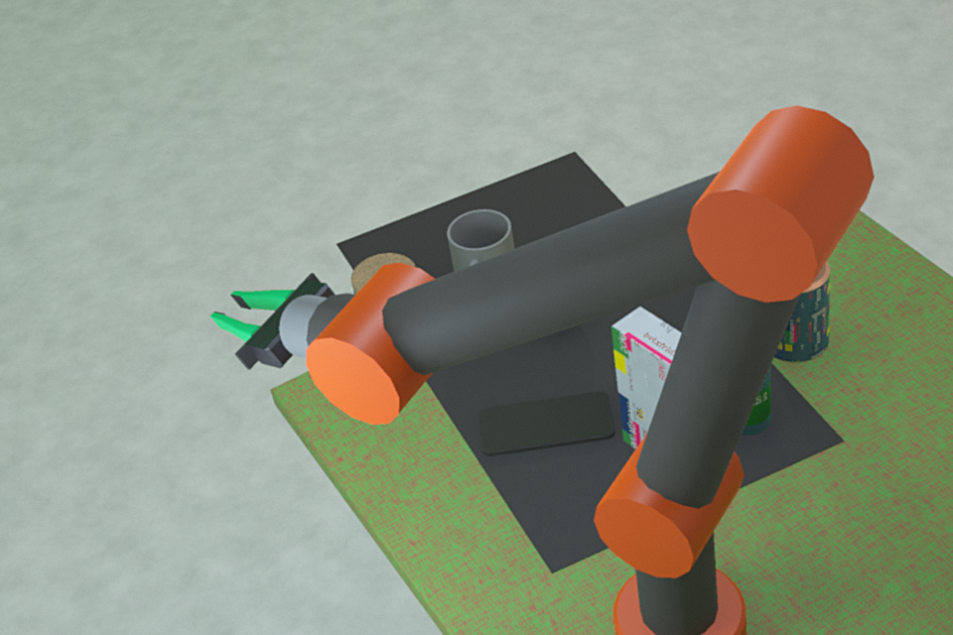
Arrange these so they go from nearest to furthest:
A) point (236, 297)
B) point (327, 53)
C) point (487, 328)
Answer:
point (487, 328), point (236, 297), point (327, 53)

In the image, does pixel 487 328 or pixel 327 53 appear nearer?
pixel 487 328

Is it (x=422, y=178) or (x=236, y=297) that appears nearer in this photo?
(x=236, y=297)

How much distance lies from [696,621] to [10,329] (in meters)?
2.07

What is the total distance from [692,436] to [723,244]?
0.740 feet

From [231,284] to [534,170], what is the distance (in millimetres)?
1237

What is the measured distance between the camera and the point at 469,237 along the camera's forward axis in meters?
1.90

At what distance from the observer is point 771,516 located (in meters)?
1.60

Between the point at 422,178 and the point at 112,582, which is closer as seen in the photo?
the point at 112,582

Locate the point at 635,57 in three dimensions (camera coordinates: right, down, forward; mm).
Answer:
(358, -586, 3594)

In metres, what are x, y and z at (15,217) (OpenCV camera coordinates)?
(-0.997, -0.216, 3.456)

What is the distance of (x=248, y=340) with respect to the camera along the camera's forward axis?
58.05 inches

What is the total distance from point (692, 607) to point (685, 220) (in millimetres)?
464

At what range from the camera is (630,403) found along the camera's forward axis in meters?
1.65

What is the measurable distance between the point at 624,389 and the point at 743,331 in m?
0.49

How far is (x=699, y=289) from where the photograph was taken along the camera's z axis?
117.8 cm

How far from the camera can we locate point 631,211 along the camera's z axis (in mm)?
1157

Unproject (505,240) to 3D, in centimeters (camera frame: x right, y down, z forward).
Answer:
(3.4, -8.9, 183.8)

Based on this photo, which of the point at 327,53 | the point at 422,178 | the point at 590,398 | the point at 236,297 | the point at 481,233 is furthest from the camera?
the point at 327,53

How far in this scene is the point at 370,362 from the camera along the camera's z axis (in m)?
1.29

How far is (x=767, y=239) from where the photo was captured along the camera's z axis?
106.2 cm

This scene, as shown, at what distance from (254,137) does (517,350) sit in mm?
1862

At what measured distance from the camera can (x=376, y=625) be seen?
8.197ft
